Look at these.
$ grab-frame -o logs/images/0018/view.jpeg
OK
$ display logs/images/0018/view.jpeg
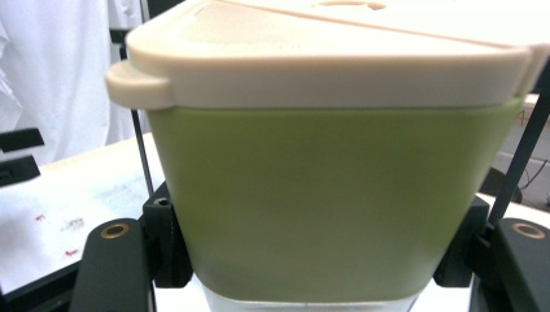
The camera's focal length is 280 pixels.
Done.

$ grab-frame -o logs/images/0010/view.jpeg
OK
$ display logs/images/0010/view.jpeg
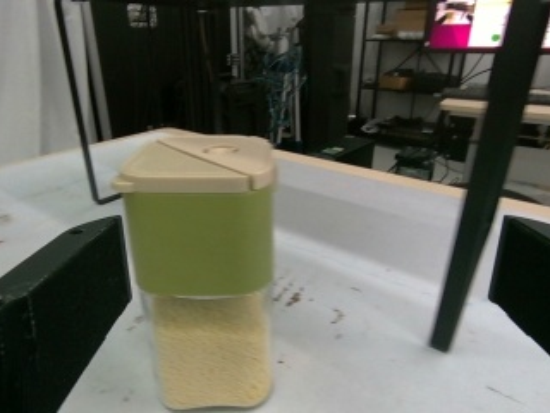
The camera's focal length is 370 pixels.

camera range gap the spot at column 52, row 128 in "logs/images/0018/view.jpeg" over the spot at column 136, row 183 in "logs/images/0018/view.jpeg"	1022 mm
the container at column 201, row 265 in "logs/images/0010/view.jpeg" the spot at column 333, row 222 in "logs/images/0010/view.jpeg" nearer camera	the container at column 201, row 265 in "logs/images/0010/view.jpeg"
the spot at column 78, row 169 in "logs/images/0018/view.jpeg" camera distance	467 mm
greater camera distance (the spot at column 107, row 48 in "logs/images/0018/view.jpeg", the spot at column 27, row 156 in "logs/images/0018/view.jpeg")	the spot at column 107, row 48 in "logs/images/0018/view.jpeg"
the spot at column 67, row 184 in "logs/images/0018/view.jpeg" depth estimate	422 mm
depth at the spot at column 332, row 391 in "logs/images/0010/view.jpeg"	198 mm
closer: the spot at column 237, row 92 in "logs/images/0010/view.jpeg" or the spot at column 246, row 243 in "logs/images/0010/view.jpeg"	the spot at column 246, row 243 in "logs/images/0010/view.jpeg"
